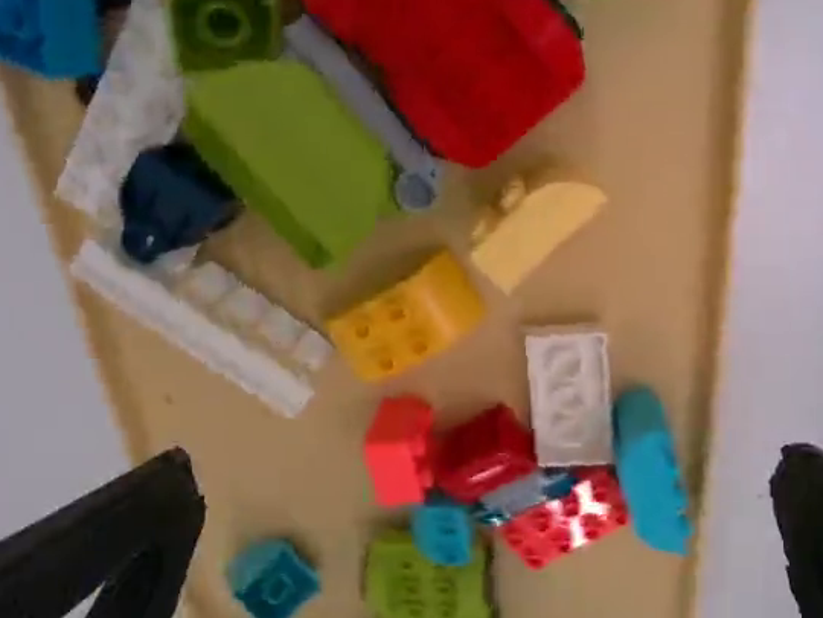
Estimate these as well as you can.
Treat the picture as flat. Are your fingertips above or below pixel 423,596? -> above
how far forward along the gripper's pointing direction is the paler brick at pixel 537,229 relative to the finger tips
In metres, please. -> about 0.113 m
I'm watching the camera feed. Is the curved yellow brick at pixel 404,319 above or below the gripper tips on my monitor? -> above
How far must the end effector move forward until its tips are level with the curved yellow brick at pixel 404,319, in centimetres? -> about 12.6 cm
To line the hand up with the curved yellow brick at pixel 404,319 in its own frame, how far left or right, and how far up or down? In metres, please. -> left: 0.032 m, then down: 0.047 m
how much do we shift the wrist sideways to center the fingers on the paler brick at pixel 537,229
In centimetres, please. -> right: 1.7 cm
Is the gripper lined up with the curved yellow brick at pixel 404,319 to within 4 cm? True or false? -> false
